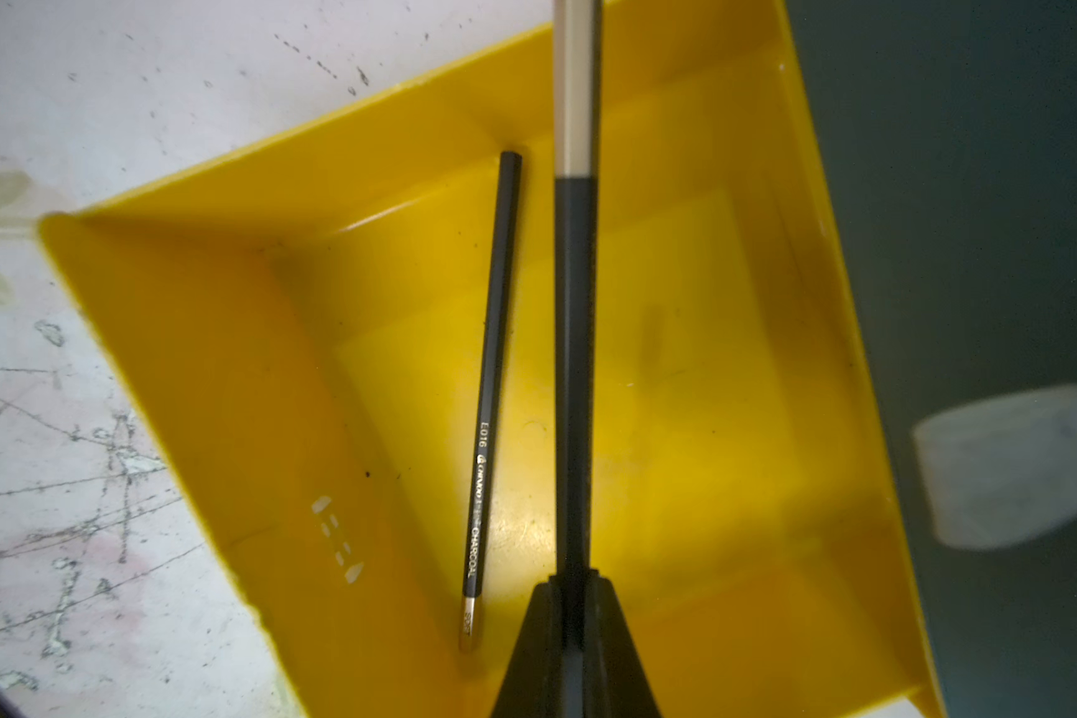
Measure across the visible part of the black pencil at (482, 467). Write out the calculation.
Real span ≈ 17.7 cm
Edge pixels: (466, 650), (511, 152)
Span in the image = √((511 - 466)² + (650 - 152)²) = 500 px
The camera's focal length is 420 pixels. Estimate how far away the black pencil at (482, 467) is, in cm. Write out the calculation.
Depth = focal length × real span / span in the image = 420 × 17.7 / 500 = 14.9 cm
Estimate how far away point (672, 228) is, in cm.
15.4
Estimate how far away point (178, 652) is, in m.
0.165
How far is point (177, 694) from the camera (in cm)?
16.7
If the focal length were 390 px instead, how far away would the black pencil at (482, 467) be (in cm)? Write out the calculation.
Depth = focal length × real span / span in the image = 390 × 17.7 / 500 = 13.8 cm
